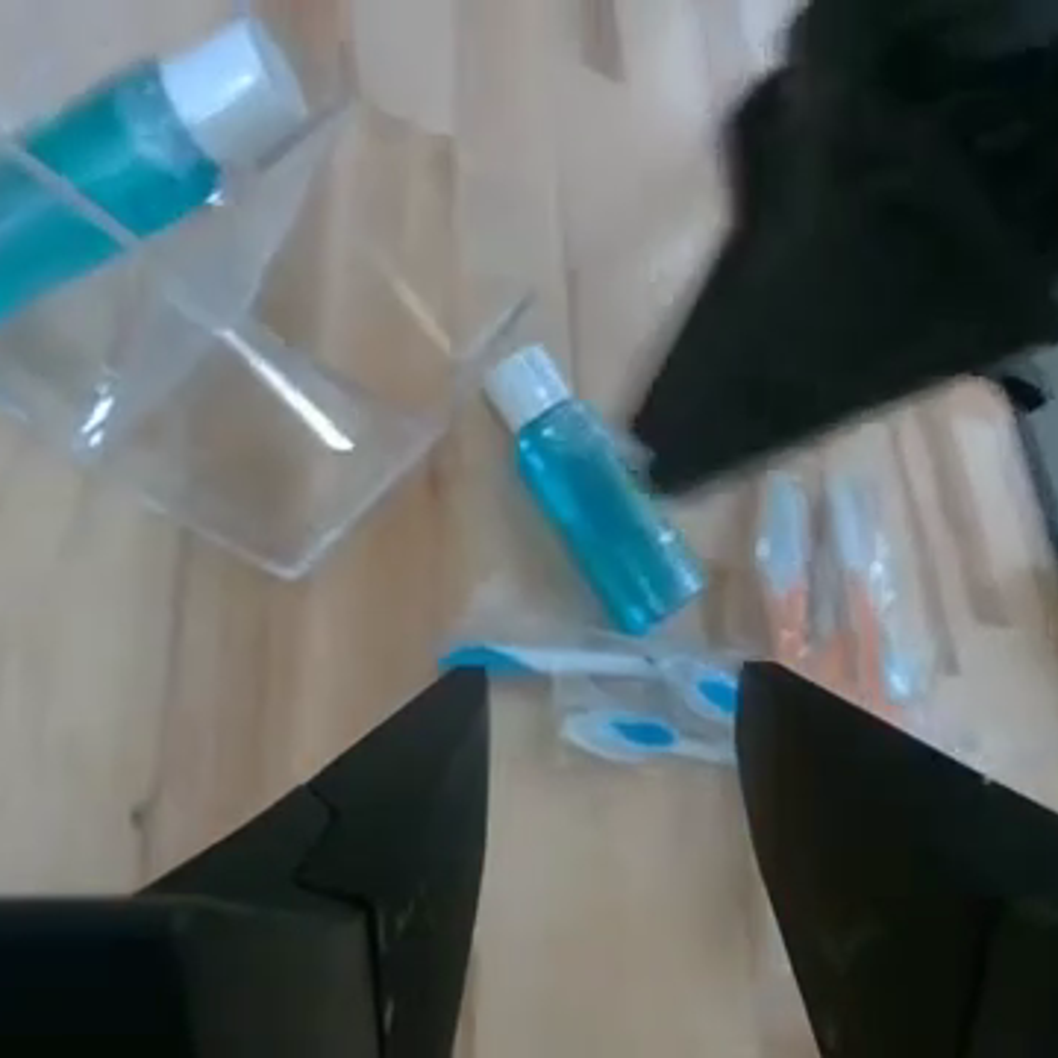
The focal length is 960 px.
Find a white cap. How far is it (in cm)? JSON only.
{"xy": [233, 89], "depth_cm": 18.4}
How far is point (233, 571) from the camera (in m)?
0.233
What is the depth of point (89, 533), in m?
0.218
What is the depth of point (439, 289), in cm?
30.8
